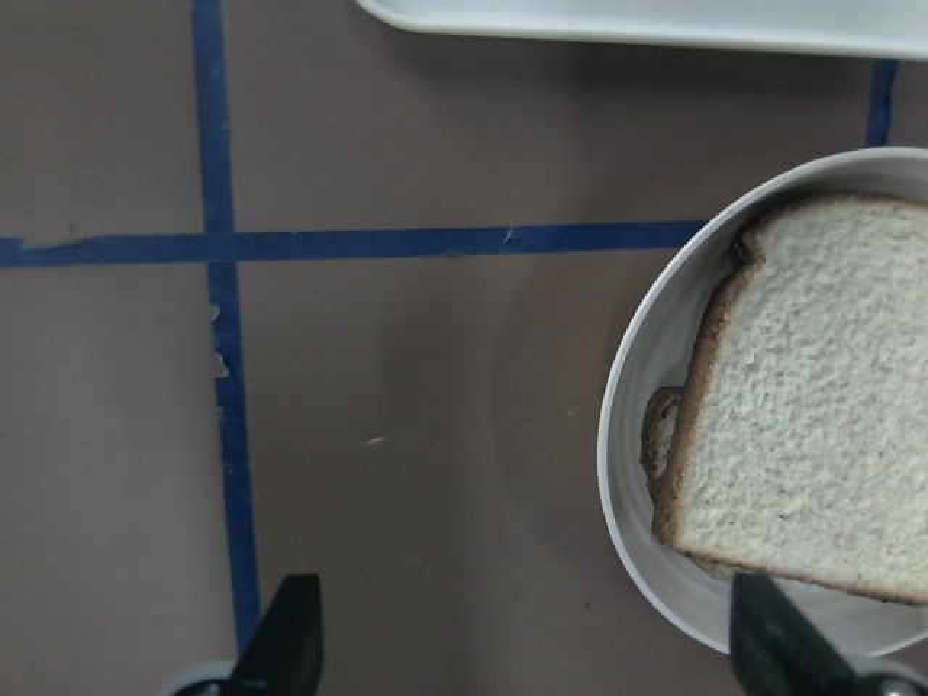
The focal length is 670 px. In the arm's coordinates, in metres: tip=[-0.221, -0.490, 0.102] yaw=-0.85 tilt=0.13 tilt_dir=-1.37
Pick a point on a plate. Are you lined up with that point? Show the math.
Plate: at (653, 358)
Where the gripper would land: (473, 456)
Gap right in the picture ≈ 0.064 m
Gap up in the picture ≈ 0.038 m
Picture right, in the arm's axes = (cos(yaw), sin(yaw)) = (cos(-0.85), sin(-0.85)) = (0.660, -0.751)
Picture up, in the arm's axes = (-sin(yaw), cos(yaw)) = (0.751, 0.660)
Move = gap right × picture right + gap up × picture up = 0.064 × (0.660, -0.751) + 0.038 × (0.751, 0.660) = (0.071, -0.023) m
Target = tip + move = (-0.221, -0.490) + (0.071, -0.023) = (-0.150, -0.513) m
Distance to move = √(0.071² + (-0.023)²) = 0.075 m
Lined up (within 0.02 m)? 0.075 ≥ 0.02, so no
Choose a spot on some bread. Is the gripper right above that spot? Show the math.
Bread: at (798, 474)
Where the gripper would land: (473, 456)
Gap right in the picture ≈ 0.110 m
Gap up in the picture ≈ -0.001 m
Picture right, in the arm's axes = (cos(yaw), sin(yaw)) = (cos(-0.85), sin(-0.85)) = (0.660, -0.751)
Picture up, in the arm's axes = (-sin(yaw), cos(yaw)) = (0.751, 0.660)
Move = gap right × picture right + gap up × picture up = 0.110 × (0.660, -0.751) + (-0.001) × (0.751, 0.660) = (0.072, -0.083) m
Target = tip + move = (-0.221, -0.490) + (0.072, -0.083) = (-0.149, -0.573) m
Distance to move = √(0.072² + (-0.083)²) = 0.110 m
Lined up (within 0.02 m)? 0.110 ≥ 0.02, so no
